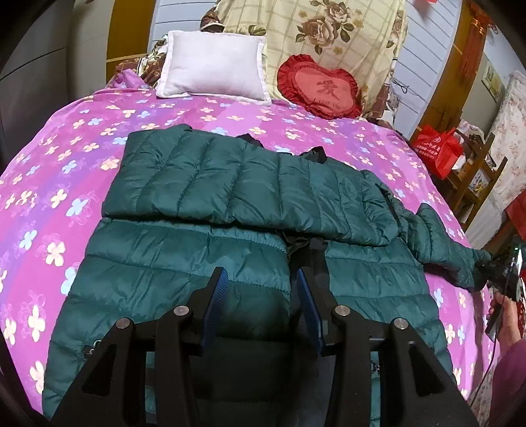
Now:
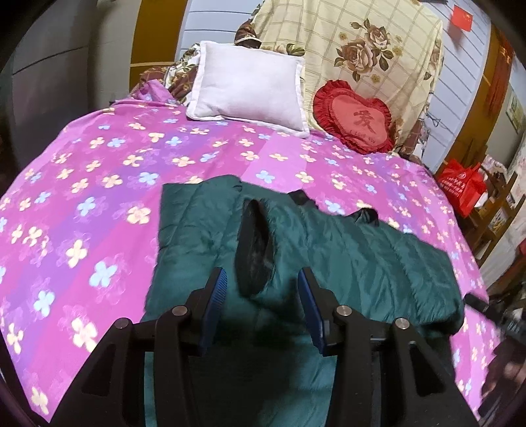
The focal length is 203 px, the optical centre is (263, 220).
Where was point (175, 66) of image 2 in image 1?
[147, 56]
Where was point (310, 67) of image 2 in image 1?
[272, 45]
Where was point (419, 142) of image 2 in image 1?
[389, 108]
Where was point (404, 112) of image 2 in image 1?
[368, 79]
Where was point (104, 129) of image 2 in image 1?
[84, 113]
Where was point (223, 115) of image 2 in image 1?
[189, 92]
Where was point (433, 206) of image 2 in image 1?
[402, 161]
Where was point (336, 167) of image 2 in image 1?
[292, 125]
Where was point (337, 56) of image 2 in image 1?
[298, 32]
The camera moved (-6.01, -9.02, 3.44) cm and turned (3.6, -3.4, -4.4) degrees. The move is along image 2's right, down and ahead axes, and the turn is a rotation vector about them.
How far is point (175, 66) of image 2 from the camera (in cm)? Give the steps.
Same point in image 1: (147, 56)
Lens distortion: too large to triangulate
Depth by eye ≈ 60.0 cm
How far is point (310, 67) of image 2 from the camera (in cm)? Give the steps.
Same point in image 1: (272, 45)
Lens distortion: too large to triangulate
Depth by eye ≈ 66.9 cm
